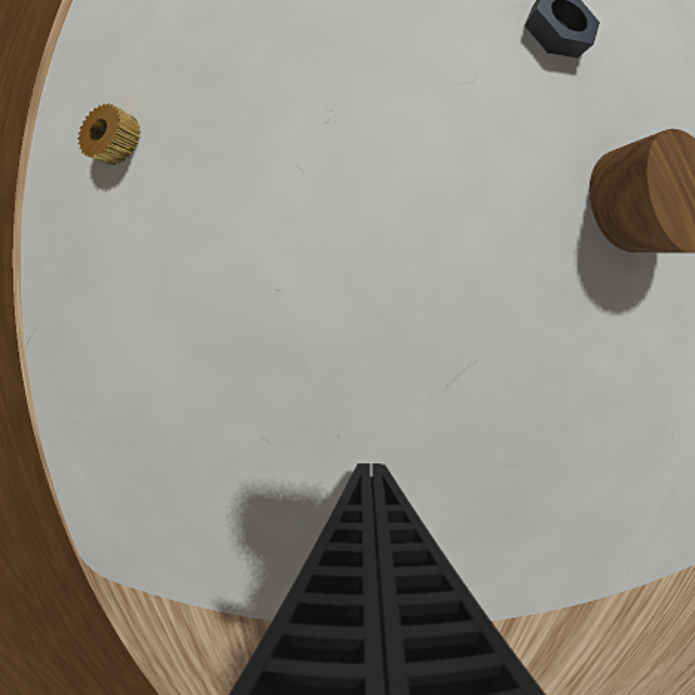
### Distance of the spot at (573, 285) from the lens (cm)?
12.1 centimeters

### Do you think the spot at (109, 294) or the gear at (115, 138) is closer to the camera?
the gear at (115, 138)

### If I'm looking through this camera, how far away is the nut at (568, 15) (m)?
0.090 meters

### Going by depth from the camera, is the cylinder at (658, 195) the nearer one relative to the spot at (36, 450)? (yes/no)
yes

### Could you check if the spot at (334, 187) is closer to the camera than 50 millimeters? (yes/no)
no

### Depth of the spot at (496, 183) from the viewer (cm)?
11.4 centimeters

